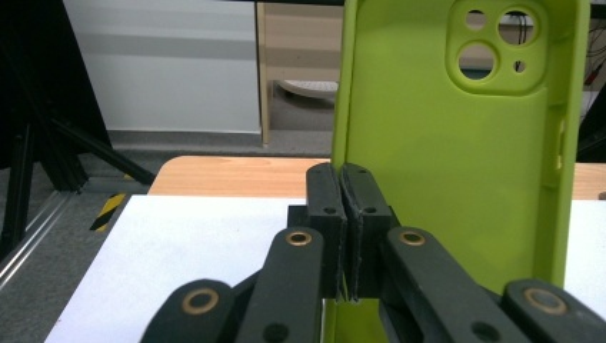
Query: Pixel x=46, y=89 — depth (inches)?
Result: 40.3 inches, roughly.
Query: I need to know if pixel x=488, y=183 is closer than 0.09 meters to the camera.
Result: No.
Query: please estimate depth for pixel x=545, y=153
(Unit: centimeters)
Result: 13.4 centimeters, roughly.
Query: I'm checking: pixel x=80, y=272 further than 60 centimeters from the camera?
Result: Yes.
